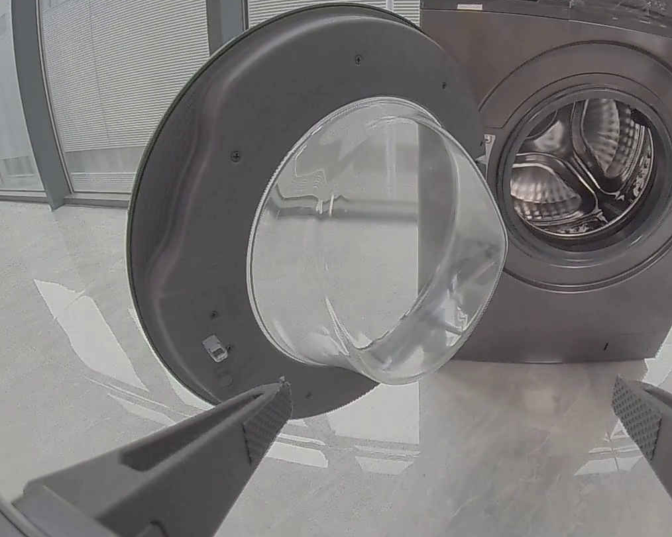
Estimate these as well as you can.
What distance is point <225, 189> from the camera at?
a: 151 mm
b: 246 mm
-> b: 246 mm
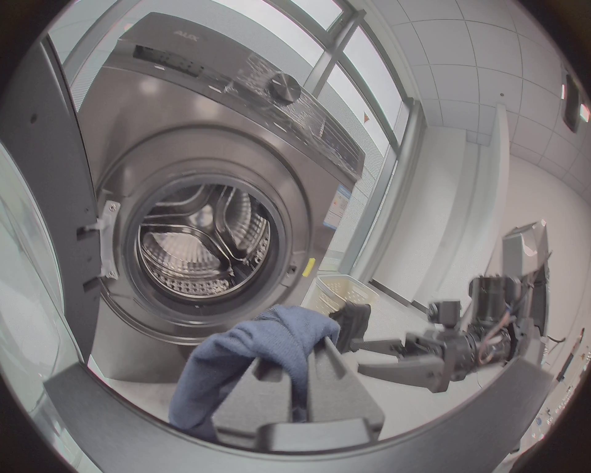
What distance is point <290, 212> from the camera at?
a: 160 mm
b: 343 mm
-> b: 343 mm
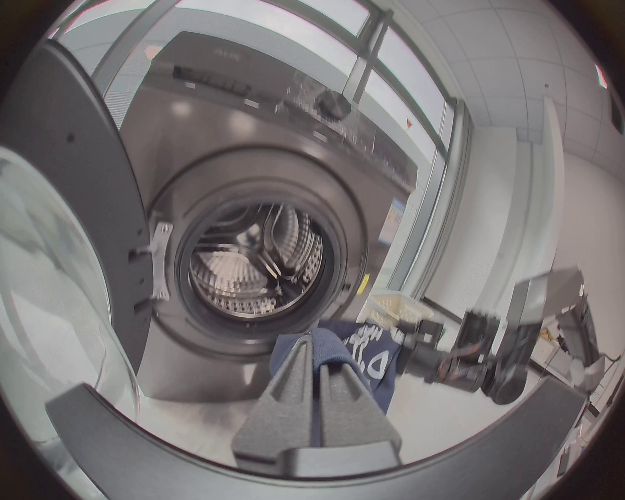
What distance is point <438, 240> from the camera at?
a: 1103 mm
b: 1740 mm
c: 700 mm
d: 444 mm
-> b: 1740 mm
